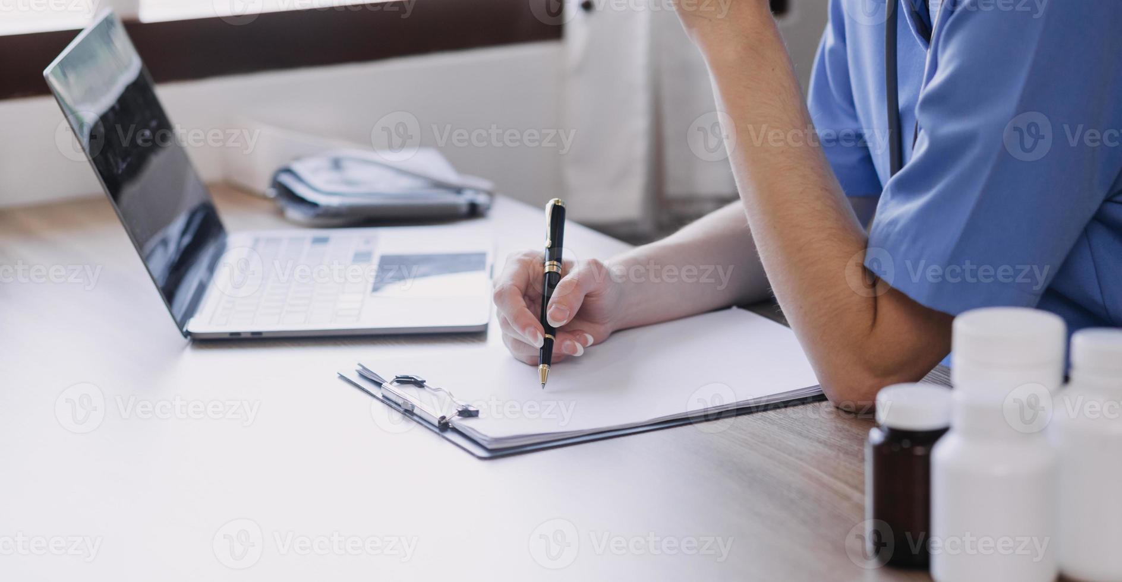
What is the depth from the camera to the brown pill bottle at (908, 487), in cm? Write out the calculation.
Edge pixels: (915, 383), (888, 566)
True span across the view: about 9.5 cm
Span in pixels = sqrt((915 - 888)^2 + (566 - 383)^2) = 185 px
Focal length: about 2210 px
Distance = focal length * true span / span in pixels = 2210 * 9.5 / 185 = 113.5 cm
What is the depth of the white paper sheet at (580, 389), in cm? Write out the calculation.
Edge pixels: (404, 392), (796, 337)
True span across the view: about 25.3 cm
Span in pixels = sqrt((796 - 404)^2 + (392 - 337)^2) = 396 px
Distance = focal length * true span / span in pixels = 2210 * 25.3 / 396 = 141.2 cm
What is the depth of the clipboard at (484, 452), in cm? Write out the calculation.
Edge pixels: (343, 373), (822, 401)
True span across the view: about 29.8 cm
Span in pixels = sqrt((822 - 343)^2 + (401 - 373)^2) = 480 px
Distance = focal length * true span / span in pixels = 2210 * 29.8 / 480 = 137.2 cm
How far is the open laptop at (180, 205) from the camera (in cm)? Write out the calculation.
Edge pixels: (44, 70), (483, 331)
True span across the view: about 39.1 cm
Span in pixels = sqrt((483 - 44)^2 + (331 - 70)^2) = 511 px
Distance = focal length * true span / span in pixels = 2210 * 39.1 / 511 = 169.1 cm
